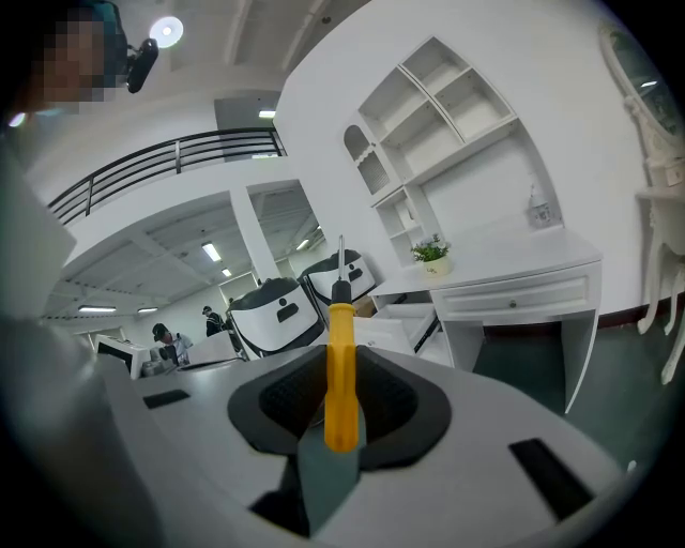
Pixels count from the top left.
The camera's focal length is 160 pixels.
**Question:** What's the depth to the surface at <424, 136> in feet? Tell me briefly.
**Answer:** Around 2.7 ft.

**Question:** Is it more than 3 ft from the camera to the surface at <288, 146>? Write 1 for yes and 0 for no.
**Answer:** 1

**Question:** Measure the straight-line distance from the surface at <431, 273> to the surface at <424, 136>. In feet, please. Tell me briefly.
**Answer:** 3.0 ft or so.

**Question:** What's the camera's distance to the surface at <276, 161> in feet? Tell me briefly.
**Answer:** Maybe 6.7 ft.

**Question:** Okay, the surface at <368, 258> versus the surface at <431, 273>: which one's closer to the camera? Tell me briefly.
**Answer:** Going with the surface at <431, 273>.

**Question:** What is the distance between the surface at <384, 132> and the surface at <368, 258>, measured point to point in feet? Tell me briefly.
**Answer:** The distance is about 3.8 ft.

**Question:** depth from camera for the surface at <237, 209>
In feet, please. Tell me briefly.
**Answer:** Looks like 5.4 ft.

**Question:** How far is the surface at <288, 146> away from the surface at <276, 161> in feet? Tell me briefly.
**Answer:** roughly 1.0 ft

